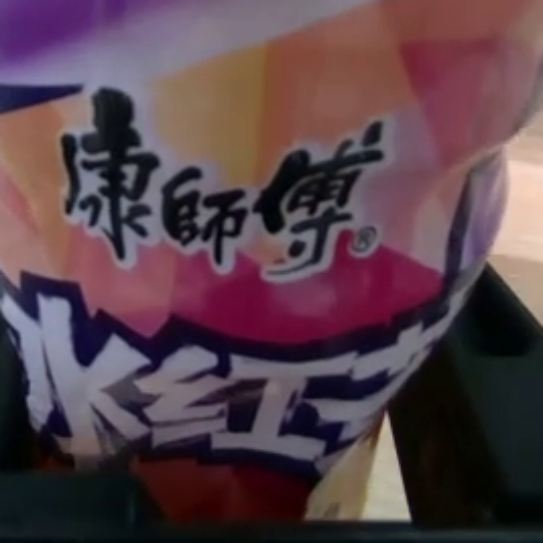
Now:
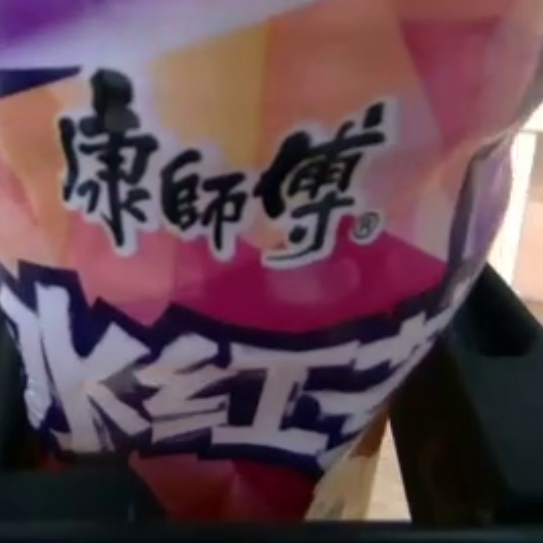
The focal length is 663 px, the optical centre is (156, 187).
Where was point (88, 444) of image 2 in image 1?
moved
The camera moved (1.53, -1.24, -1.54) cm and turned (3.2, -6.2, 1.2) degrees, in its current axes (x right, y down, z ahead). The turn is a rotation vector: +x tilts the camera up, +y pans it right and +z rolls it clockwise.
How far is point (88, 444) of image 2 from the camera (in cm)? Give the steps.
In image 1: it moved, so can't triangulate
Depth by eye ≈ 7.5 cm
